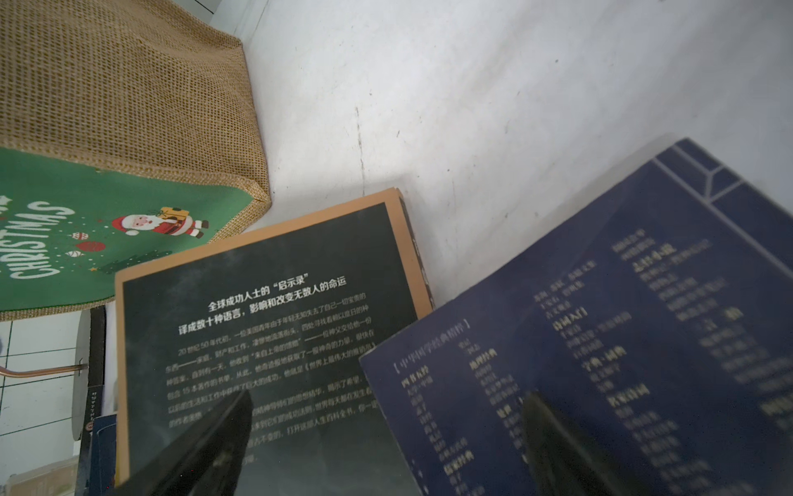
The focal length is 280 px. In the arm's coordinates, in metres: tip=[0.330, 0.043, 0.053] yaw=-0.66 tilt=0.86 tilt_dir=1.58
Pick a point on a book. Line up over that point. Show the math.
Book: at (634, 319)
Where the gripper would land: (436, 380)
Error right in the picture: about 0.069 m
Error up in the picture: about 0.030 m
Picture right, in the arm's axes = (cos(yaw), sin(yaw)) = (cos(-0.66), sin(-0.66)) = (0.790, -0.613)
Picture up, in the arm's axes = (-sin(yaw), cos(yaw)) = (0.613, 0.790)
Move = error right * picture right + error up * picture up = 0.069 * (0.790, -0.613) + 0.030 * (0.613, 0.790) = (0.073, -0.019) m
Target = tip + move = (0.330, 0.043) + (0.073, -0.019) = (0.403, 0.024) m
Distance to move = sqrt(0.073^2 + (-0.019)^2) = 0.075 m
Lined up to begin with (within 0.02 m)? 0.075 >= 0.02, so no
